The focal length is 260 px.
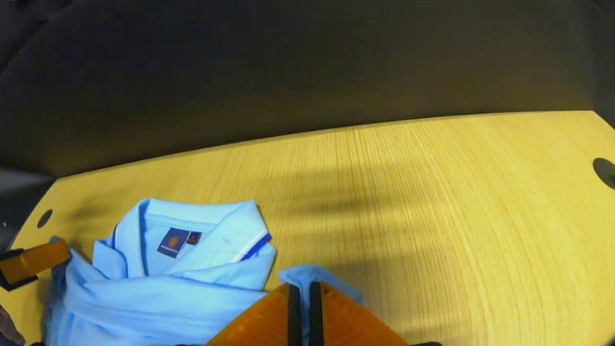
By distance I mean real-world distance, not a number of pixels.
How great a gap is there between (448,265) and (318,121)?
0.635 ft

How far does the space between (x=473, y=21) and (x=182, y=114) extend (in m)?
0.30

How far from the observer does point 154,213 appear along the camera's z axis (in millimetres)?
230

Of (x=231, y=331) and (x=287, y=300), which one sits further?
(x=287, y=300)

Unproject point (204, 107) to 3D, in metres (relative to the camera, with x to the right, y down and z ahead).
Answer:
(-0.103, -0.075, 0.234)

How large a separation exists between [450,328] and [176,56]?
11.60 inches

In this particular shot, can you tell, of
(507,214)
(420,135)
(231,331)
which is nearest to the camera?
(231,331)

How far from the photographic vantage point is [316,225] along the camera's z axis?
0.18 metres

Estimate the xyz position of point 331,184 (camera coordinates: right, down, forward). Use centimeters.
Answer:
(2.0, 1.1, 21.0)

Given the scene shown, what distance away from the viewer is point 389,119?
255mm

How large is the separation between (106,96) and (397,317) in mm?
334

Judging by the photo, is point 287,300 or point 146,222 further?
point 146,222

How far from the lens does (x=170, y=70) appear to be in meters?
0.19

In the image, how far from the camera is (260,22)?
16.1cm

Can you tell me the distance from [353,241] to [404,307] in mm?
62

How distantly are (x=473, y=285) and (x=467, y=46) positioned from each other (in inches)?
8.42

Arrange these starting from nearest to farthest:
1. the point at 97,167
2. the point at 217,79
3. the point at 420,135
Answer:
the point at 217,79 < the point at 420,135 < the point at 97,167

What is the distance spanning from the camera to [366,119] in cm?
25.6

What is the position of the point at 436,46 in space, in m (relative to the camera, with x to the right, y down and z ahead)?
(0.112, -0.122, 0.174)

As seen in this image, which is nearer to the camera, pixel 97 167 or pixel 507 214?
pixel 507 214

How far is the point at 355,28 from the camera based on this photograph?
16.7cm

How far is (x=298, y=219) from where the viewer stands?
7.45 inches

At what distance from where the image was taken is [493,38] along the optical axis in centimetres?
15.5
